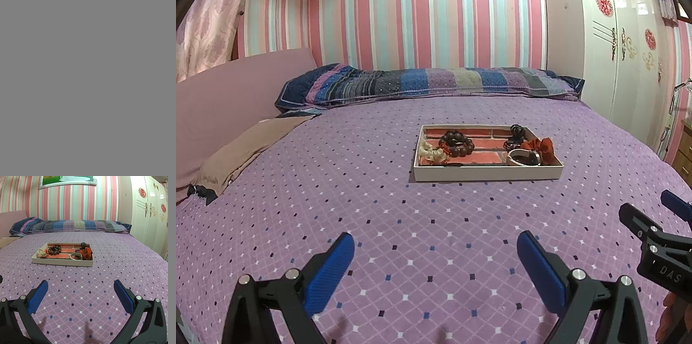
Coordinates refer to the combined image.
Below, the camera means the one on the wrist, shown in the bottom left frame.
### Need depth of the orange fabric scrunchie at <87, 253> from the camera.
Around 40.6 cm.

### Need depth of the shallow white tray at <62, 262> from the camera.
Around 38.4 cm.

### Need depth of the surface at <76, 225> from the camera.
Around 111.6 cm.

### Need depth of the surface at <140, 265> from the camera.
Around 40.2 cm.

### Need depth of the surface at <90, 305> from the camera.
Around 21.1 cm.

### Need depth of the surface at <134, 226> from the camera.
Around 113.7 cm.

